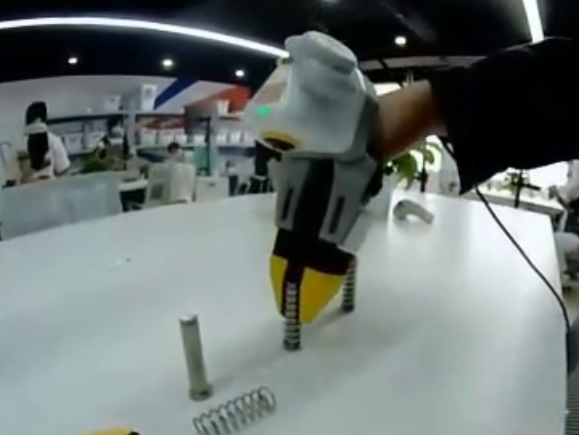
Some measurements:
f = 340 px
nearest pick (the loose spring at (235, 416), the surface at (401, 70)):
The loose spring at (235, 416).
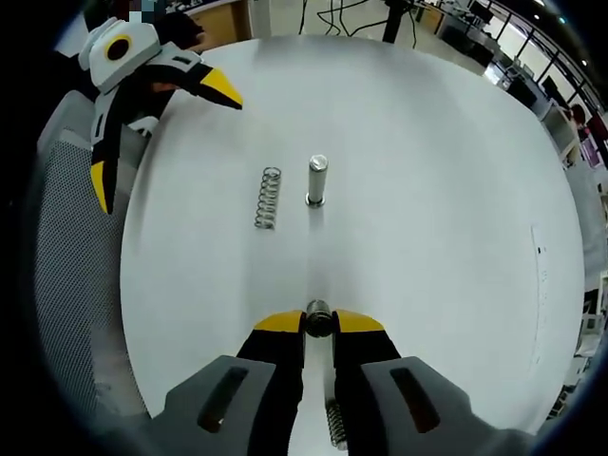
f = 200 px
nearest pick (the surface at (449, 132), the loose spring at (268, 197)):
The loose spring at (268, 197).
